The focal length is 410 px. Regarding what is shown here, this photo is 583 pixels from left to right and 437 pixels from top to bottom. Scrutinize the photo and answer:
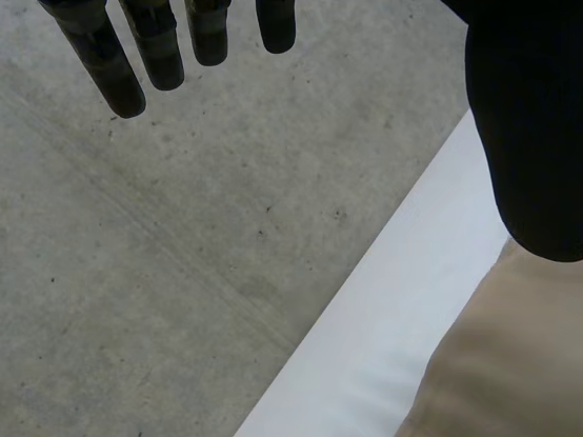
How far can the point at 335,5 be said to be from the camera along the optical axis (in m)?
0.764

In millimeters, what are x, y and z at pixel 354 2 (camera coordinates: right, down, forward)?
(120, -414, 780)

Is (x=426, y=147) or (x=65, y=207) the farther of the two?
(x=426, y=147)

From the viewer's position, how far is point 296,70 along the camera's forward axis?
0.710m

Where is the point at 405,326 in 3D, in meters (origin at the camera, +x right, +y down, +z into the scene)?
(0.111, 0.106, 0.405)

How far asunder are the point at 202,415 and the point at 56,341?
0.699 ft

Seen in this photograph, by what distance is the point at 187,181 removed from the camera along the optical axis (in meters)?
0.614

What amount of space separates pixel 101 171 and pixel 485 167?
52.0cm

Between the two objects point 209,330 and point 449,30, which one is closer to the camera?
point 209,330

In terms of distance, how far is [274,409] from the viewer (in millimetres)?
519

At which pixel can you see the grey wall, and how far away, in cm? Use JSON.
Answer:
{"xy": [111, 270], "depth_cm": 55.8}

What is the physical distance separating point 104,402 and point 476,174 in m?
0.562

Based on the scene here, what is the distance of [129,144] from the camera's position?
59.7 centimetres

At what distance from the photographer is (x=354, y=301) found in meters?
0.564

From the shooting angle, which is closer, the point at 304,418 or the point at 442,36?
the point at 304,418

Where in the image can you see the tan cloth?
(520, 375)

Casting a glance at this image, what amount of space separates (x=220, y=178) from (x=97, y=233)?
190mm

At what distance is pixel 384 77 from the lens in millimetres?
769

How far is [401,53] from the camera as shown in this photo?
2.603ft
